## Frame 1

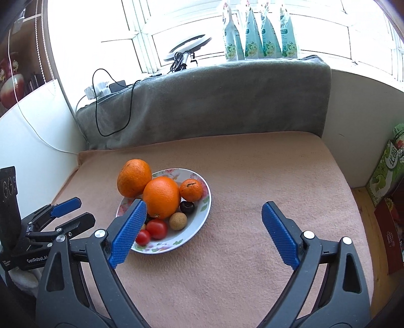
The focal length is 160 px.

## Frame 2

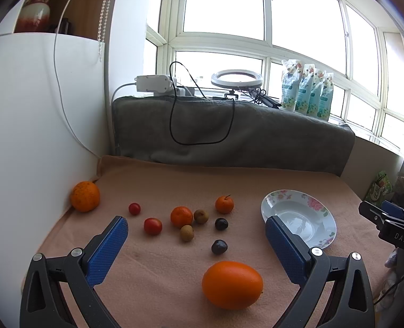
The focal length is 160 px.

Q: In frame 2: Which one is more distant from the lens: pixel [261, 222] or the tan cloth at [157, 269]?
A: pixel [261, 222]
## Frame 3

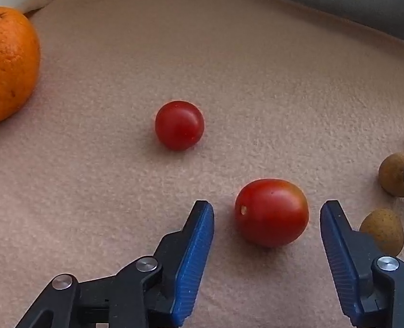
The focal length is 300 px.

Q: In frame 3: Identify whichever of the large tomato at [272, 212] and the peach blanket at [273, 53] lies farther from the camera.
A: the peach blanket
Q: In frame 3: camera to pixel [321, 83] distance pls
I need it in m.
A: 0.198 meters
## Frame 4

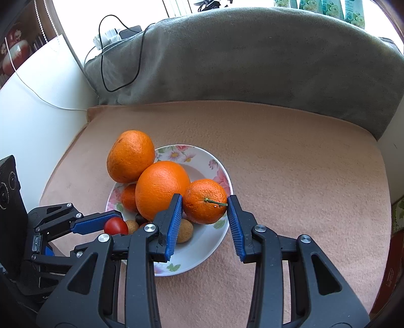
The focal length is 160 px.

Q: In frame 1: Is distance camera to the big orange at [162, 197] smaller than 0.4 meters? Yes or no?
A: yes
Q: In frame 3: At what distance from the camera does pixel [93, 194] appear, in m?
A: 0.130 meters
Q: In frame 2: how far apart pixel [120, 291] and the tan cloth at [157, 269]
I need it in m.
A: 0.068 meters
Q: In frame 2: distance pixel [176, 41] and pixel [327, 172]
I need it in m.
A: 1.159 meters
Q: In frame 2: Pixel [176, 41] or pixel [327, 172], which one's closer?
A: pixel [327, 172]
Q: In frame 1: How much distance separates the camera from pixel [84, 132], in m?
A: 0.491 meters
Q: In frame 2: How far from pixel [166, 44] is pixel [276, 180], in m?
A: 1.085 meters
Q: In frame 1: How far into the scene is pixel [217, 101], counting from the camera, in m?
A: 0.332 meters
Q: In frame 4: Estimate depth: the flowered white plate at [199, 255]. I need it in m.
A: 0.130 meters
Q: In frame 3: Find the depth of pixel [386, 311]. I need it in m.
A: 0.059 meters
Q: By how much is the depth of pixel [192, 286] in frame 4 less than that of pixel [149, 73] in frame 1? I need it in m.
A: 0.868 meters
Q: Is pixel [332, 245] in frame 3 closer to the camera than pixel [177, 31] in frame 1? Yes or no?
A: yes
